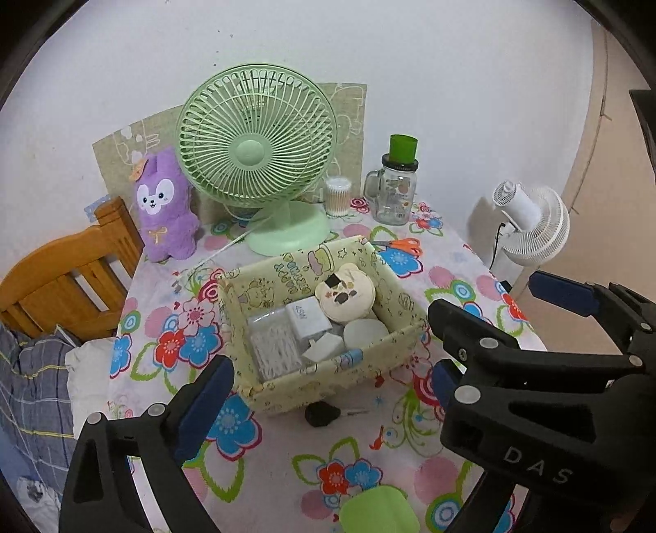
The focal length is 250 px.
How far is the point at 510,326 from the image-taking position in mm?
342

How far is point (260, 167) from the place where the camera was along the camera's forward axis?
27.8 centimetres

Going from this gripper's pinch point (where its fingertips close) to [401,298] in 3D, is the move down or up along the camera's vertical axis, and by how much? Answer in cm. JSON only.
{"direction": "up", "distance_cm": 2.2}

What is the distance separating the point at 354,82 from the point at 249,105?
0.31 meters

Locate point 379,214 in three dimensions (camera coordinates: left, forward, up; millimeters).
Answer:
(-100, 500, 149)

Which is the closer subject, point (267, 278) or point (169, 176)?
point (267, 278)

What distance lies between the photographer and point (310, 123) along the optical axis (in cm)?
25.2

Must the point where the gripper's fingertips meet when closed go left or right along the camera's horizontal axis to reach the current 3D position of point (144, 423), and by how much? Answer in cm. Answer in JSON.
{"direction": "left", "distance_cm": 6.2}

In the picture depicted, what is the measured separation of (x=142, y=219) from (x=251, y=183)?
0.28m

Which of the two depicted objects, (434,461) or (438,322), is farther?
(434,461)

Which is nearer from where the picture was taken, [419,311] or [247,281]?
[419,311]

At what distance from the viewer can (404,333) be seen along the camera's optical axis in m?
0.23

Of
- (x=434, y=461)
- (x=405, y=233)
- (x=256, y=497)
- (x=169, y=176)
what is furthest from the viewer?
(x=405, y=233)

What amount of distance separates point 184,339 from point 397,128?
608 millimetres

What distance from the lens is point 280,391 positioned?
0.645 feet

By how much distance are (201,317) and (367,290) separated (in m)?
0.26

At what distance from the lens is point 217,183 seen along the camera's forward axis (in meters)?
0.29

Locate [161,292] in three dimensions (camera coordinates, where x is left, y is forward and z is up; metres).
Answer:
(0.313, 0.389, -0.010)

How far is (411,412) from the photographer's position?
0.872ft

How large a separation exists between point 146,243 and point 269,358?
0.36 meters

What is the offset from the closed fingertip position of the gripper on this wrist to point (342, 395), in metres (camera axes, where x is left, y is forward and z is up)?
(-0.014, 0.153, -0.096)

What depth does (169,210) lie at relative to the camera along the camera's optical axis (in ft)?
1.26

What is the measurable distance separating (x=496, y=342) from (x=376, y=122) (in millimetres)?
557

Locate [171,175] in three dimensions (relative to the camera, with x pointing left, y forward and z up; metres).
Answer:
(0.298, 0.368, 0.209)

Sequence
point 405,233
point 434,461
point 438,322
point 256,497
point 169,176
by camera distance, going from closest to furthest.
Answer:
point 438,322 < point 256,497 < point 434,461 < point 169,176 < point 405,233

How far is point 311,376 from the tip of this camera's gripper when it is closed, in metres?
0.09

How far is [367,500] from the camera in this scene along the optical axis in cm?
19.2
